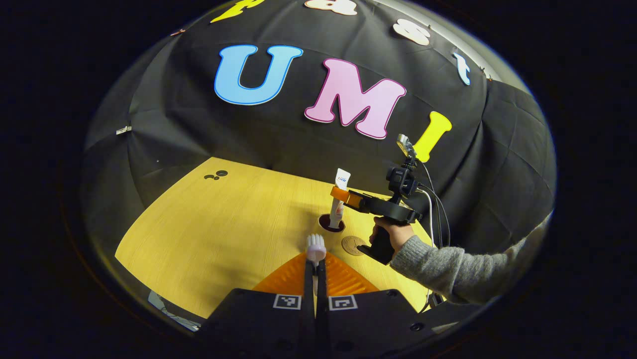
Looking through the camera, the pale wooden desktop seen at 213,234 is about 339 millimeters away.
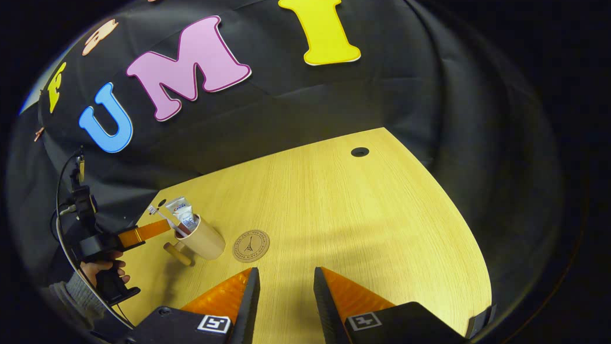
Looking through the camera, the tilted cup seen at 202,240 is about 306 millimeters away.
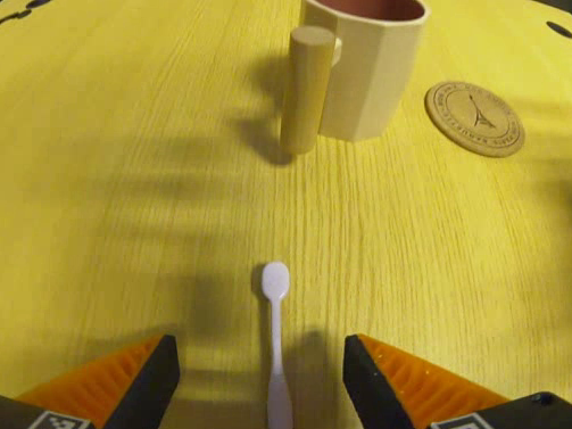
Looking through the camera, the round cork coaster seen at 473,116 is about 257 millimeters away.
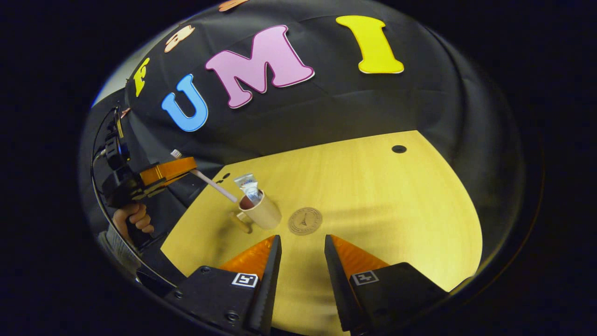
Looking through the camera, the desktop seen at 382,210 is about 274 millimeters away.
